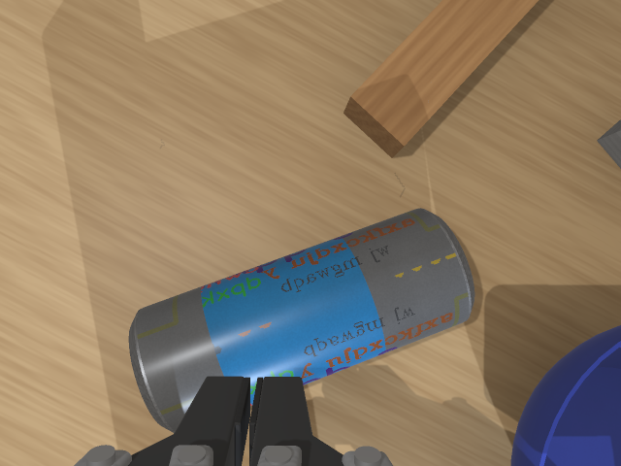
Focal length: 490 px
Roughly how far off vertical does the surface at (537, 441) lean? 4 degrees
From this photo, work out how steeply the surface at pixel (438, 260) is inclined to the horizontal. 9 degrees
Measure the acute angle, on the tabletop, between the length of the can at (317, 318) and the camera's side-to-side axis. 20 degrees
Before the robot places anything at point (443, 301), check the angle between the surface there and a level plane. 26 degrees
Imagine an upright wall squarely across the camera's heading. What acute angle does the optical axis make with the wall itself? 7 degrees
